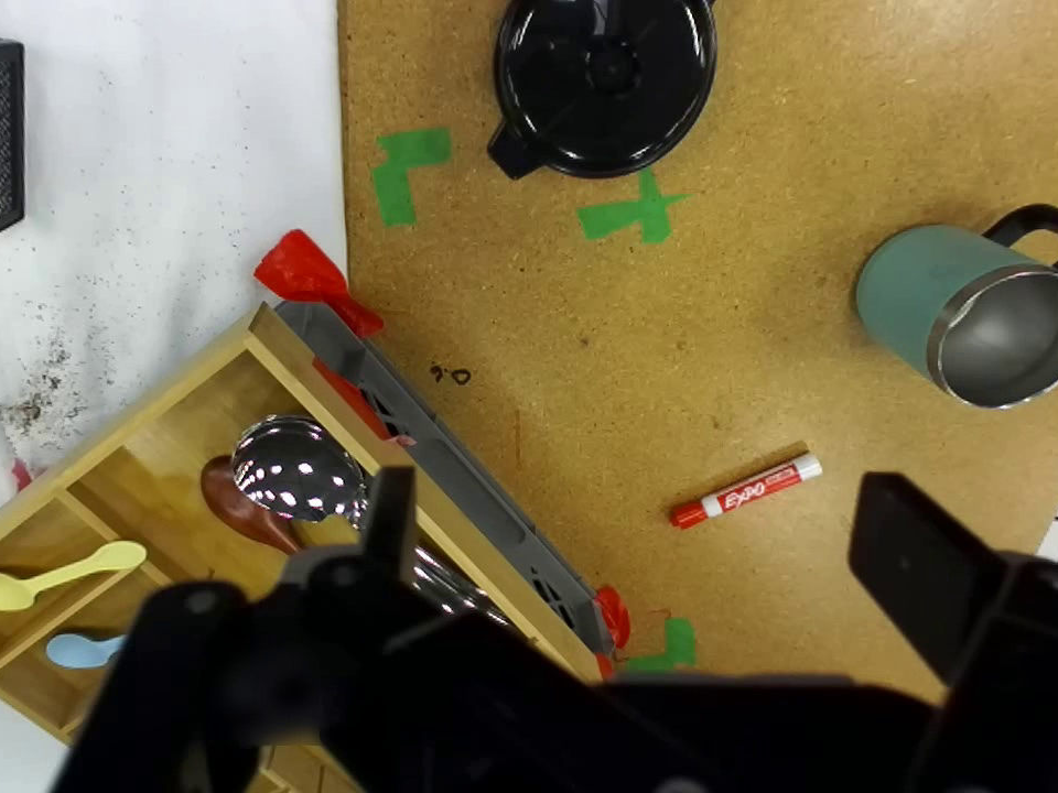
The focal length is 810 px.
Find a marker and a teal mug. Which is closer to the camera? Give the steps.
Marker: at (799, 469), depth ≈ 62.3 cm
Teal mug: at (975, 310), depth ≈ 49.7 cm
Compare the depths: 49.7 < 62.3
Answer: teal mug
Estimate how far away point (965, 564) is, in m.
0.13
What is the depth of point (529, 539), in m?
0.63
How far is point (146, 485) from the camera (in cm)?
47.4
